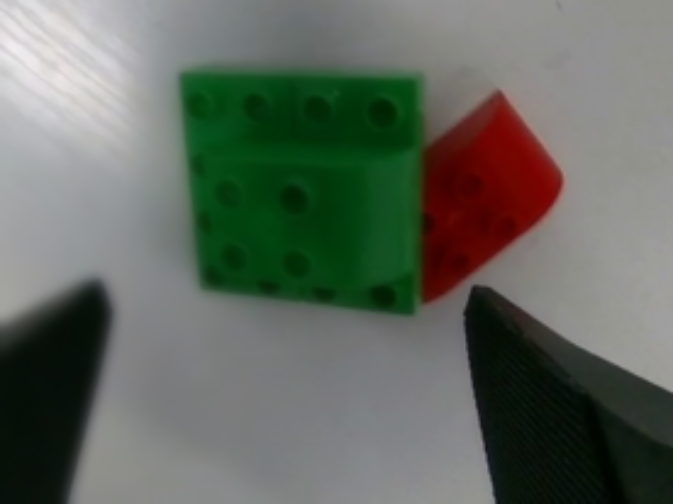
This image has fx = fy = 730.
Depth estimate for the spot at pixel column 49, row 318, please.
121 mm
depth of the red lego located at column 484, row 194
187 mm
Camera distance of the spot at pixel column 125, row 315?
221 mm
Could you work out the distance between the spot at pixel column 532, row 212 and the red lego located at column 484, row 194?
20 mm
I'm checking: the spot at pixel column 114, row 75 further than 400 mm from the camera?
no
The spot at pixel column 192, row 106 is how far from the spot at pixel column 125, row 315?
75 mm
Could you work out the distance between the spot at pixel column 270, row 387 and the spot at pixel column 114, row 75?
108 mm
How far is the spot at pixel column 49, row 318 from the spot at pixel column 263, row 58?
101 mm
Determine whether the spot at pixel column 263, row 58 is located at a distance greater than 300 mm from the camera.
no
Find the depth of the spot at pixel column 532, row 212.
199 mm
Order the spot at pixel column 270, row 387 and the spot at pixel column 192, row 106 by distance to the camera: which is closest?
the spot at pixel column 192, row 106
